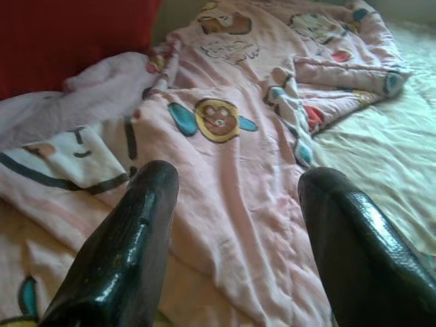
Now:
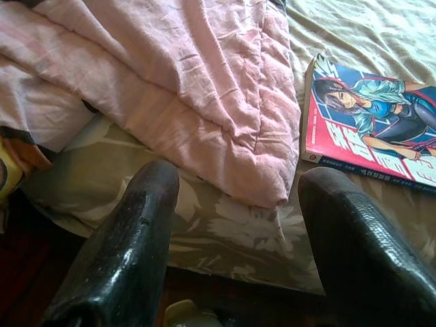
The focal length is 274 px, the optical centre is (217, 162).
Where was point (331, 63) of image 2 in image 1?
hidden
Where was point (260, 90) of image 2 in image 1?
[291, 270]
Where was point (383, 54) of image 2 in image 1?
[407, 217]
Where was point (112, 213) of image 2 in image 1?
on the gripper
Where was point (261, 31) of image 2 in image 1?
[290, 198]
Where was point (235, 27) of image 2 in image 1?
[266, 199]
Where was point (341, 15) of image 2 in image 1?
[362, 171]
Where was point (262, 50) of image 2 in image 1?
[291, 219]
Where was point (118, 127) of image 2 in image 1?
hidden
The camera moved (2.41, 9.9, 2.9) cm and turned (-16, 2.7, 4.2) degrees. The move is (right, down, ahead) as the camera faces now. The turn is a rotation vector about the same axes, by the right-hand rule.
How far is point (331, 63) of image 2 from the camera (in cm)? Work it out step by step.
Same point in image 1: hidden, so can't triangulate
Depth by eye ≈ 33.4 cm
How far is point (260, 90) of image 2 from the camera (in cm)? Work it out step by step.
Same point in image 1: (291, 270)
Lens distortion: small
With the camera's turn undone = (291, 270) rotated by (16, -2.7, -4.2) degrees = (278, 183)
Shift in y = 183 - 90 = 93 px
Pixels from centre = 183 - 162 = 21 px
Depth = (focal length * move down - pixels from centre * move ahead) / shift = (274 * 9.9 - 21 * 2.9) / 93 = (2712.6 - 60.9) / 93 = 2651.7 / 93 = 28.5 cm
